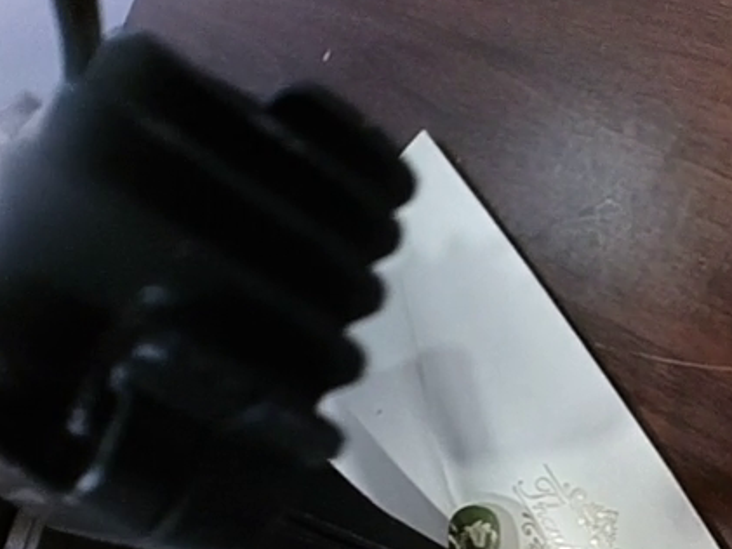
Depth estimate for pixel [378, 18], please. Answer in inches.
7.6
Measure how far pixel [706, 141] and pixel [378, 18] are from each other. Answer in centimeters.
12.6
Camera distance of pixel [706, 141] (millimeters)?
105
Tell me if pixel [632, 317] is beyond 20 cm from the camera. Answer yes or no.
No
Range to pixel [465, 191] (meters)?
0.151
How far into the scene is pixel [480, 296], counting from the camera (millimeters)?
142
